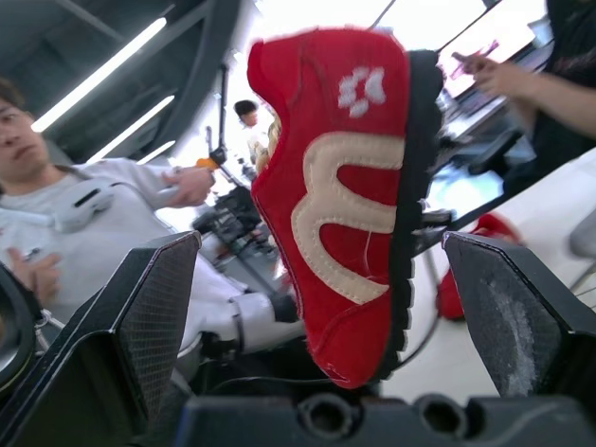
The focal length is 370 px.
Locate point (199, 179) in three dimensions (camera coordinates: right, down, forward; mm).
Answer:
(-246, -110, 925)

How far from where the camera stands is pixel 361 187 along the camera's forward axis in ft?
0.40

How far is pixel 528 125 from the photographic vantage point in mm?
958

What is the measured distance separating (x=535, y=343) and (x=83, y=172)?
0.97 m

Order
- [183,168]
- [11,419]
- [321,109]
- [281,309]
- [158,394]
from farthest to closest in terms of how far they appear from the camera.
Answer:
1. [183,168]
2. [281,309]
3. [321,109]
4. [158,394]
5. [11,419]

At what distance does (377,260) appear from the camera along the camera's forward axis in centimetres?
13.1

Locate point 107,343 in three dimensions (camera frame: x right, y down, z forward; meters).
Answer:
(-0.031, 0.020, 0.060)

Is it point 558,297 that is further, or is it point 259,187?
point 259,187

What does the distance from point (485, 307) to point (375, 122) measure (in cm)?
6.1

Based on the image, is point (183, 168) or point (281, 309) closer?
point (281, 309)

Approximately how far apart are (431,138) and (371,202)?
27 millimetres

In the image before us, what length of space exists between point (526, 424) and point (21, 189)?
1046 millimetres

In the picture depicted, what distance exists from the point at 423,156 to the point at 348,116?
0.084 ft

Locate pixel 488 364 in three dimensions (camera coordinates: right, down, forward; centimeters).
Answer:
(4.3, 3.2, 8.4)

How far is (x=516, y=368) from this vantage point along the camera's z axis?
72mm

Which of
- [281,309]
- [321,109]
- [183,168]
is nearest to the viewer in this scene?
[321,109]

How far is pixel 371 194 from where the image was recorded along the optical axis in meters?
0.12

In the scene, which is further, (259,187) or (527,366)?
(259,187)

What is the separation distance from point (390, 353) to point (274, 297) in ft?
1.28

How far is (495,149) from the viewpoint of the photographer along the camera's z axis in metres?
1.01

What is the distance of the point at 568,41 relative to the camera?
0.93 metres

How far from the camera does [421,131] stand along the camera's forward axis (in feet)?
0.36

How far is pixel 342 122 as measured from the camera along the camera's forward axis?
115mm
